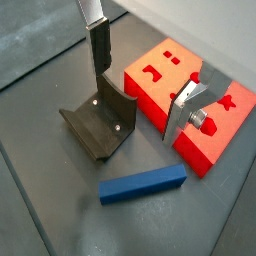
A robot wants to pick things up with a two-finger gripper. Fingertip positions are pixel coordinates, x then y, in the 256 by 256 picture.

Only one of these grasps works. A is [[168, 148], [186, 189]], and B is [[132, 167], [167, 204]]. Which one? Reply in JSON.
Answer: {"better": "B", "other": "off_balance"}

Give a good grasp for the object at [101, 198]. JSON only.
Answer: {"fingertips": [[139, 172], [145, 203]]}

